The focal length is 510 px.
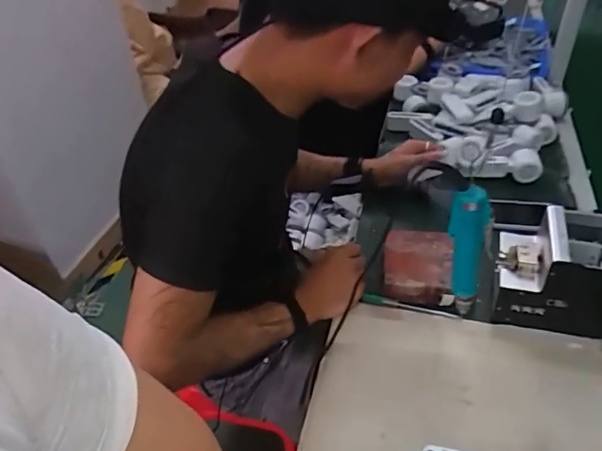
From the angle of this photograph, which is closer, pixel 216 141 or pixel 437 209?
pixel 216 141

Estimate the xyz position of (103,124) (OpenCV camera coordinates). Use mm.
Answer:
(-524, -271, 1395)

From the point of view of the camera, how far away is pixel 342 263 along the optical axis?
0.79 m

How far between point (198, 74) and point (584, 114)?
3.023 ft

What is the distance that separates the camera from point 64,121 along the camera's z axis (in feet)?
4.51

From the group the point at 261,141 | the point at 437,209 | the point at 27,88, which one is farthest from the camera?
the point at 27,88

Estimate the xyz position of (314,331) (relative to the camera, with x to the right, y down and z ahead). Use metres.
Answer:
(0.021, 0.167, 0.792)

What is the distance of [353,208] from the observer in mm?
1442

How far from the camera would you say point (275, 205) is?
2.218 feet

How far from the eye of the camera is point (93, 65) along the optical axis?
132.3 cm

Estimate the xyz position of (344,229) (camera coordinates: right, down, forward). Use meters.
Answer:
(0.119, 0.010, 1.367)

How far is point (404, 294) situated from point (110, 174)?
99.1cm

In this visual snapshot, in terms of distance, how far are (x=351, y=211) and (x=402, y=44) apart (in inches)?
35.46

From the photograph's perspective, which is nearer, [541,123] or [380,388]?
[380,388]

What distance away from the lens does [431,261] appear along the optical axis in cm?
77.0

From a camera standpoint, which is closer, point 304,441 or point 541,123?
point 304,441

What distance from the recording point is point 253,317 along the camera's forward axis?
699 mm

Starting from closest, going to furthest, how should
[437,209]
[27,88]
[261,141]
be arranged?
[261,141] → [437,209] → [27,88]

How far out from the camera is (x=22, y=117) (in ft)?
4.35

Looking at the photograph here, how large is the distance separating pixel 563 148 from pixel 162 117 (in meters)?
0.81

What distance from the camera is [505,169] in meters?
0.97

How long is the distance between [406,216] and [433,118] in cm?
23.3

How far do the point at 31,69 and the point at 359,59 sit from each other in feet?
3.40
